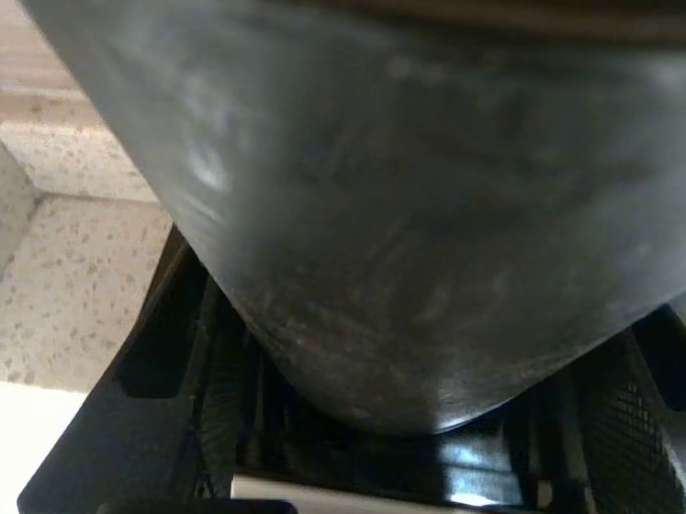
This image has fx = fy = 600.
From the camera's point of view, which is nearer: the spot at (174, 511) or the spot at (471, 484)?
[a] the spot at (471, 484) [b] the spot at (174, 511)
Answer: [b]
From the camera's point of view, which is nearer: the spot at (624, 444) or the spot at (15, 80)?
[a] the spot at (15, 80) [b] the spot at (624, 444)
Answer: [b]
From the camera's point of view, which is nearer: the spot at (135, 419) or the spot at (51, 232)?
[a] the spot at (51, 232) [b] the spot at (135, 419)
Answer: [b]
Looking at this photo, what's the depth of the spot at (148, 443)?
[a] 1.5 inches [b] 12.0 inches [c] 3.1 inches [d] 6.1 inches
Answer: [c]
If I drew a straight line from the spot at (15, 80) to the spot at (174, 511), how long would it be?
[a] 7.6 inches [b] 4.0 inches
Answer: [a]
